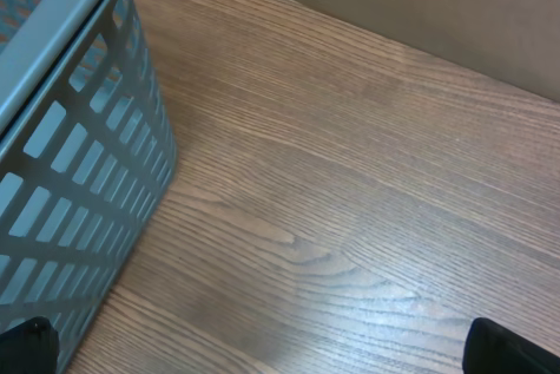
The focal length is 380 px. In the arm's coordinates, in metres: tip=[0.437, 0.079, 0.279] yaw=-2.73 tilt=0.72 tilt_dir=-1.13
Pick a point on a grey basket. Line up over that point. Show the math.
Grey basket: at (17, 209)
Where the gripper would land: (261, 317)
Gap right in the image ≈ -0.105 m
Gap up in the image ≈ 0.049 m
Image right, in the arm's axes = (cos(yaw), sin(yaw)) = (cos(-2.73), sin(-2.73)) = (-0.916, -0.400)
Image up, in the arm's axes = (-sin(yaw), cos(yaw)) = (0.400, -0.916)
Move = gap right · image right + gap up · image up = -0.105 · (-0.916, -0.400) + 0.049 · (0.400, -0.916) = (0.116, -0.003) m
New position = tip + move = (0.437, 0.079) + (0.116, -0.003) = (0.553, 0.076) m
Distance to move = √(0.116² + (-0.003)²) = 0.116 m
Lined up to begin with (within 0.02 m)? 0.116 ≥ 0.02, so no
